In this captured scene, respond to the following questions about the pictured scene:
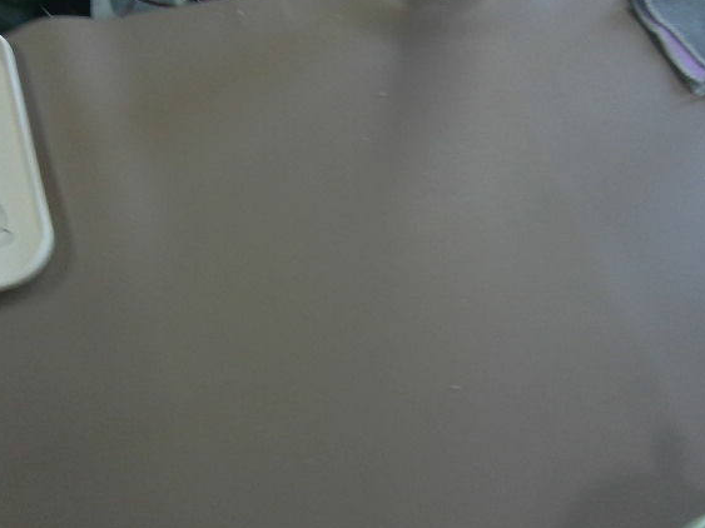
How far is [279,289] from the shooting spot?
0.401 meters

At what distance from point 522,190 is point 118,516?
13.91 inches

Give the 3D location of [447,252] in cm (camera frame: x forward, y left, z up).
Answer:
(42.2, -6.9, 0.9)

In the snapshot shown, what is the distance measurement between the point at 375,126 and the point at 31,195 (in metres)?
0.255

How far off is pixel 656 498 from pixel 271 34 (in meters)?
0.443

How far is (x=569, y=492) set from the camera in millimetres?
366

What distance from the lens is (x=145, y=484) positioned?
0.348 metres

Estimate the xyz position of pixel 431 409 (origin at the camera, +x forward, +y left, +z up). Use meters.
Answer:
(0.379, -0.051, -0.095)

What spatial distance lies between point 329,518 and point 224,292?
0.160 m

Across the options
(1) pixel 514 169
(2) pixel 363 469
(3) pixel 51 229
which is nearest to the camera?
(2) pixel 363 469

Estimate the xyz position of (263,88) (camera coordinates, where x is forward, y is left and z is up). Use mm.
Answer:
(462, 70, 140)

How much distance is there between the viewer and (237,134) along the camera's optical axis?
444 millimetres

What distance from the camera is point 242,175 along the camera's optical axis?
432 millimetres

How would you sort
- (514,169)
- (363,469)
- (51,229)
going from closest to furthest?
(363,469), (51,229), (514,169)

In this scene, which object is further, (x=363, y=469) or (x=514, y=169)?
(x=514, y=169)

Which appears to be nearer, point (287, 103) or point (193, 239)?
point (193, 239)

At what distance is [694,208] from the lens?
17.88 inches

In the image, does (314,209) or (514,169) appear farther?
(514,169)

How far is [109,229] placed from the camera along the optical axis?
40.7 centimetres

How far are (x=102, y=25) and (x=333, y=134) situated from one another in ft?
0.690

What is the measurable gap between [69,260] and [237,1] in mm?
258

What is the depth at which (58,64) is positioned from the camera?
45.2 cm

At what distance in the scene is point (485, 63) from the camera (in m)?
0.490
